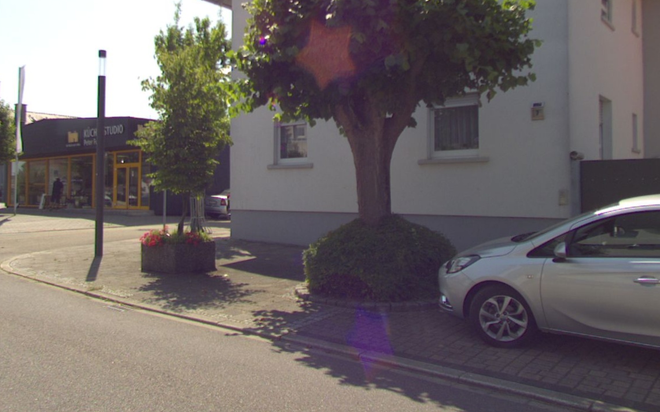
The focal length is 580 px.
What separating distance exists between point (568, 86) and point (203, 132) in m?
6.41

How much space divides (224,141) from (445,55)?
432cm

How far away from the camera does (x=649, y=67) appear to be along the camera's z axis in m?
15.2

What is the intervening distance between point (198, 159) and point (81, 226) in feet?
47.9

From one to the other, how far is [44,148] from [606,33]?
2670 cm

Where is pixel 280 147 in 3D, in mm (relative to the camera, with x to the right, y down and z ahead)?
(-1229, -1419, 14119)

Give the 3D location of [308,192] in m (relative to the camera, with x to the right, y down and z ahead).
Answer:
(-0.51, -0.32, 13.33)

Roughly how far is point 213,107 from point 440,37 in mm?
4871

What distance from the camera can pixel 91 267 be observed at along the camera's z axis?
36.7 feet

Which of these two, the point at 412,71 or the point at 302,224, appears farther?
the point at 302,224

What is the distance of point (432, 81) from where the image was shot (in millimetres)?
7651

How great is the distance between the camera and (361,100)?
9043 millimetres

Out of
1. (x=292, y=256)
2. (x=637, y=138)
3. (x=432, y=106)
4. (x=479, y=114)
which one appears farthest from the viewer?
(x=637, y=138)

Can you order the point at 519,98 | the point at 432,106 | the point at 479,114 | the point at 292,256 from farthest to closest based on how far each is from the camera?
the point at 292,256 → the point at 479,114 → the point at 519,98 → the point at 432,106

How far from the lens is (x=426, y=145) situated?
11.5 meters

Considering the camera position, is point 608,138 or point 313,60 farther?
point 608,138

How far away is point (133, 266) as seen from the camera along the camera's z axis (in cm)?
1138

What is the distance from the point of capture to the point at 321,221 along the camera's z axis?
13183 mm

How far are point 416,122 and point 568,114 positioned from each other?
320 centimetres

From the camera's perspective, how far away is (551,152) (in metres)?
10.2

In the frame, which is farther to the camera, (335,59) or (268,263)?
(268,263)

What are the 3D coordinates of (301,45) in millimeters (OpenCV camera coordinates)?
(-382, -2051, 7470)

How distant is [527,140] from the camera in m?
10.4
